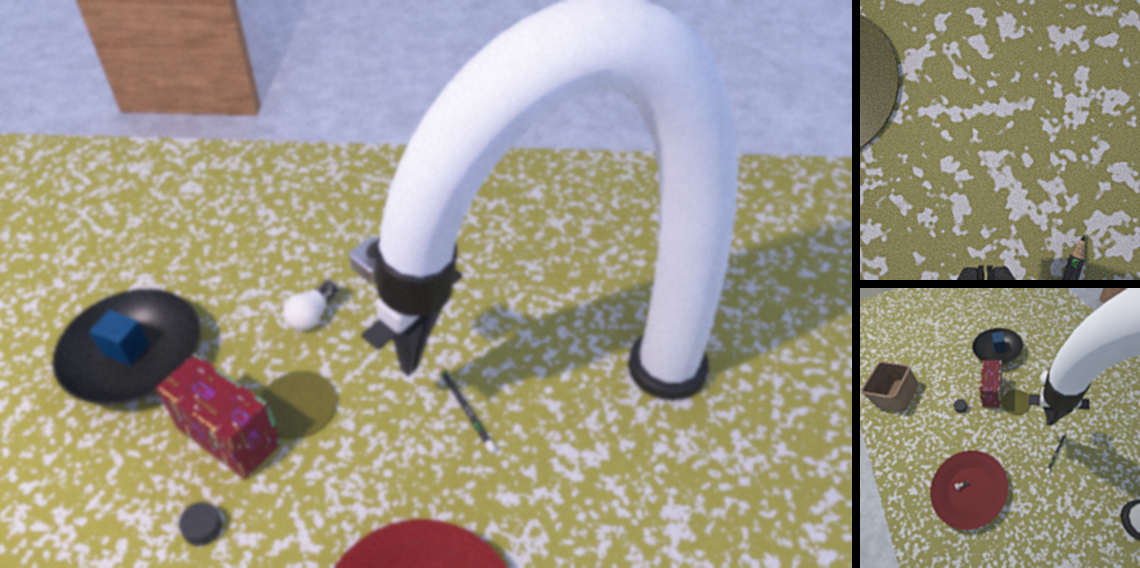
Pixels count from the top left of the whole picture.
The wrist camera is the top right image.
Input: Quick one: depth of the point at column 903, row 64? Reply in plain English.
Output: The point at column 903, row 64 sits 199 mm from the camera.
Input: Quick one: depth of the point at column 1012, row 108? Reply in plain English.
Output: The point at column 1012, row 108 sits 200 mm from the camera.
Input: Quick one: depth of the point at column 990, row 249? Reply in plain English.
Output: The point at column 990, row 249 sits 190 mm from the camera.
